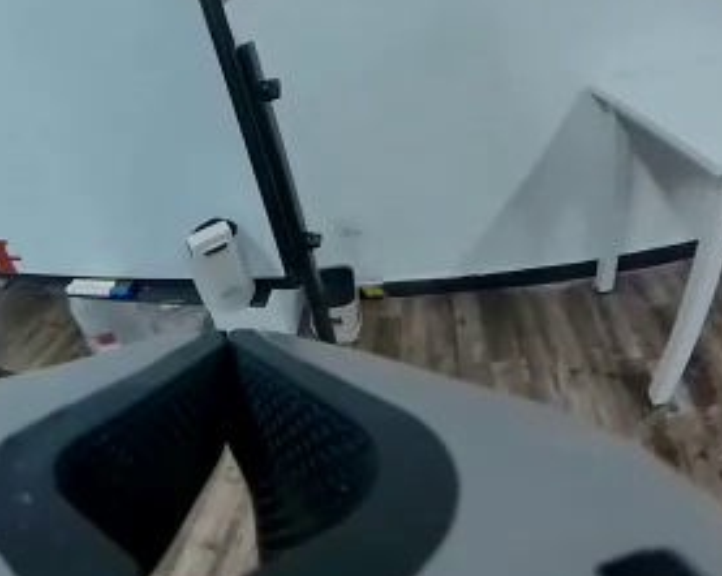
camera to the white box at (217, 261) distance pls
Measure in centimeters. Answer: 47.3 centimeters
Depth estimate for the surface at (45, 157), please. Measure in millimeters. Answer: 448 millimeters
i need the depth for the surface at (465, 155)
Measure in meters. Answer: 1.332 meters
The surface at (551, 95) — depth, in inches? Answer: 46.7 inches
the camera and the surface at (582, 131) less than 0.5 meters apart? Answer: No
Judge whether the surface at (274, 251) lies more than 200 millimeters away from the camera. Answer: Yes
